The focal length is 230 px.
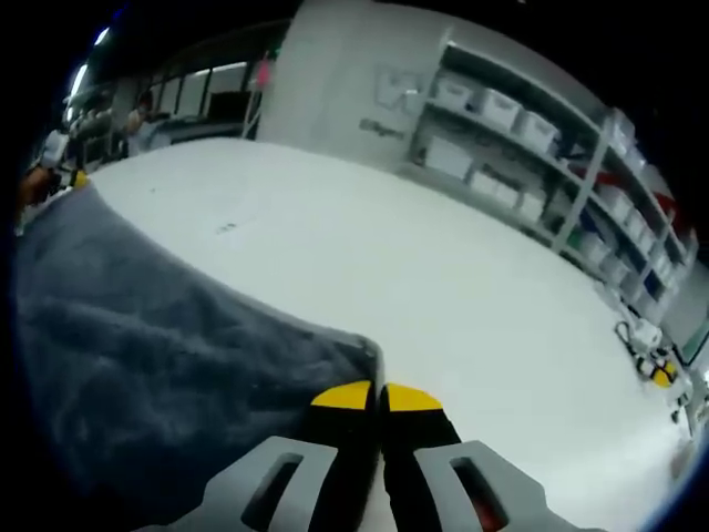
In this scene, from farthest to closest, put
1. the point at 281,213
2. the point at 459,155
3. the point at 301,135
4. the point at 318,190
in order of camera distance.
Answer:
the point at 301,135, the point at 459,155, the point at 318,190, the point at 281,213

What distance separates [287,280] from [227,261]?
0.057m

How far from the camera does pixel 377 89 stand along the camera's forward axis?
2049mm

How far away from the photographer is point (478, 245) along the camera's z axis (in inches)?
14.62

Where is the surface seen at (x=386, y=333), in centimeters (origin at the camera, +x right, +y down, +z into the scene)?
(1.2, 3.9, 15.7)

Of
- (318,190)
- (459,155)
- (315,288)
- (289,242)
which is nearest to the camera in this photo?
(315,288)

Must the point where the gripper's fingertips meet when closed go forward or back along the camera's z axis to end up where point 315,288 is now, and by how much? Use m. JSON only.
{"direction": "forward", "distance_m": 0.047}

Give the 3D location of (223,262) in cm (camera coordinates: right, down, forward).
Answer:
(-11.9, -1.1, 16.7)

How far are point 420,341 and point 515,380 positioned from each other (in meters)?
0.089

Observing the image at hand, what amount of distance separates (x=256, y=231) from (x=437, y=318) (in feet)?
0.627

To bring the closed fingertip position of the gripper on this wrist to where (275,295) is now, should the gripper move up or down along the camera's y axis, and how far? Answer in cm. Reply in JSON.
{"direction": "up", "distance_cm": 4.2}

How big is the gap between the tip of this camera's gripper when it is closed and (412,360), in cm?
2.3

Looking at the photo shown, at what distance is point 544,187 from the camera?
1.870 m

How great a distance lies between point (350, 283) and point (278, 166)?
39.9 cm

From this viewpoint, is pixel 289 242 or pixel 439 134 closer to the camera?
pixel 289 242

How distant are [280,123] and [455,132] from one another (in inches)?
84.44

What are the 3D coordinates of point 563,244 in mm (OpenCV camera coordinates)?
(2010, -325, 1784)

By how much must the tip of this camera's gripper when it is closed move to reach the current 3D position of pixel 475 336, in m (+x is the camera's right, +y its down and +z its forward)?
(0.080, -0.004, 0.052)

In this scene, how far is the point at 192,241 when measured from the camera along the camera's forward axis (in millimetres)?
175

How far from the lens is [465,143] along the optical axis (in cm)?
189.9

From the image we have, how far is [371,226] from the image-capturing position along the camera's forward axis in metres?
0.297

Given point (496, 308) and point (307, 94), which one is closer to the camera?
point (496, 308)

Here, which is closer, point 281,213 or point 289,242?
point 289,242

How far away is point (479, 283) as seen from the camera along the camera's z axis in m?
0.259

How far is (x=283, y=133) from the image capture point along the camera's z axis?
250.4 cm

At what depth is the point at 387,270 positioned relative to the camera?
222mm

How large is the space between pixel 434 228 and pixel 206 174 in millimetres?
420
